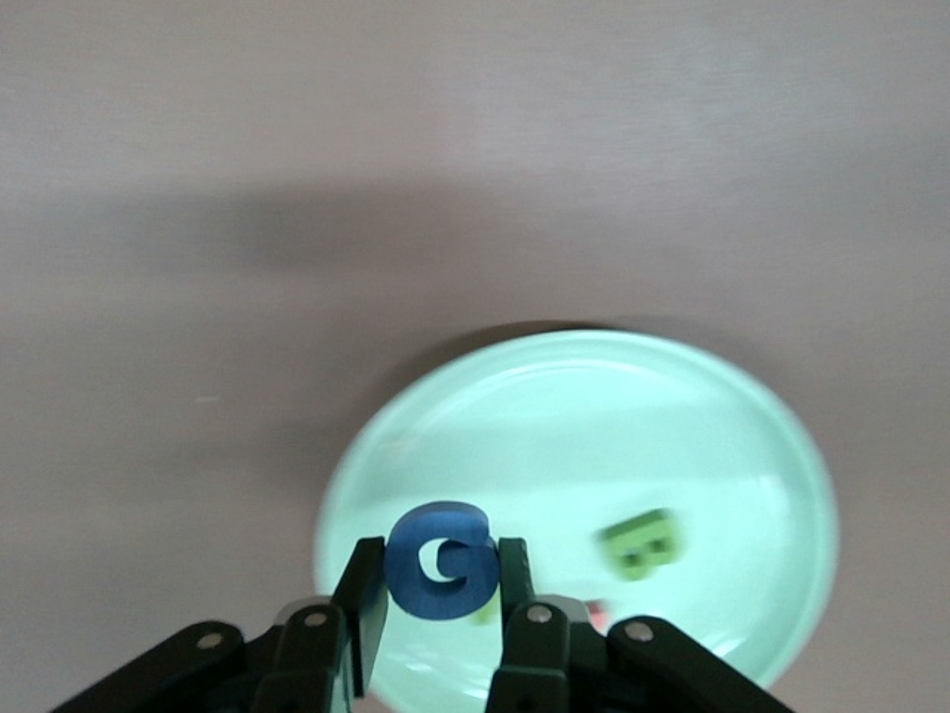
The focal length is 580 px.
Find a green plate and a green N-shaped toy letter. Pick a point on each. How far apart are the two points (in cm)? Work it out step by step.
Green plate: at (598, 444), depth ≈ 23.2 cm
Green N-shaped toy letter: at (641, 542), depth ≈ 23.9 cm
Offset across the image ≈ 4.7 cm
Depth offset = 23.9 - 23.2 = 0.7 cm
Distance = sqrt(offset across the image^2 + depth offset^2) = sqrt(4.7^2 + 0.7^2) = 4.8 cm
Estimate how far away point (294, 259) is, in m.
0.22
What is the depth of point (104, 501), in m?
0.25
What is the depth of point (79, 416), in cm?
23.7
